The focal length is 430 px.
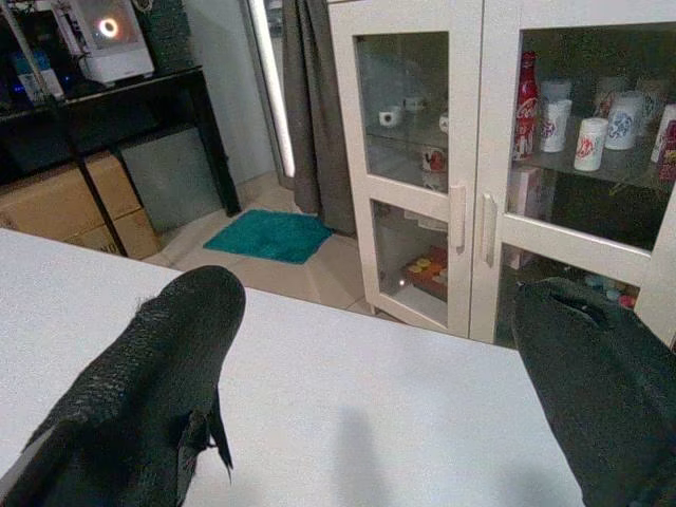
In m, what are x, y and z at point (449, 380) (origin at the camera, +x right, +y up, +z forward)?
(0.059, -0.071, 0.237)

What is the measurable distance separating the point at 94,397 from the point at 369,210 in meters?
0.994

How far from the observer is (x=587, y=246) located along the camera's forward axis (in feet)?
2.270

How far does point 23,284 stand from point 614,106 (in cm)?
80.9

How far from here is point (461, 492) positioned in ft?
0.612

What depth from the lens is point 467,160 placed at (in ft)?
2.567

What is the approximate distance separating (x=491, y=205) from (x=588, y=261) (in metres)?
0.184

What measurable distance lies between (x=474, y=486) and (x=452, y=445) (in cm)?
2.1

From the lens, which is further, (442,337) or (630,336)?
(442,337)

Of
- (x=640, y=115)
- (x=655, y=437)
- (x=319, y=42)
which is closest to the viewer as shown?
(x=655, y=437)

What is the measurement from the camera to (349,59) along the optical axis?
887 mm

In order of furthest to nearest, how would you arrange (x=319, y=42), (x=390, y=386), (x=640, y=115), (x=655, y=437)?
(x=319, y=42) > (x=640, y=115) > (x=390, y=386) > (x=655, y=437)

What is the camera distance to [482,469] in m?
0.193

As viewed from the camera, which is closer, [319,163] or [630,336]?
[630,336]

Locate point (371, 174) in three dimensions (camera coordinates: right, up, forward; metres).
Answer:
(0.066, 0.177, 0.988)

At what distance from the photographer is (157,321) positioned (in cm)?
7.1

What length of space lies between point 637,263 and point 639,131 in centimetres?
21.1

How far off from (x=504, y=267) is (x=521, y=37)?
1.341ft

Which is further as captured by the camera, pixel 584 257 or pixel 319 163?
pixel 319 163

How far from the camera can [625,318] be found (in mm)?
73

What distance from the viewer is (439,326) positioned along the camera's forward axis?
3.443 ft

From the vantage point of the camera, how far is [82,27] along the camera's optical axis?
132.6cm

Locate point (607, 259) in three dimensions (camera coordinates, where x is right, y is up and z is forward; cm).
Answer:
(41.8, -1.1, 67.6)
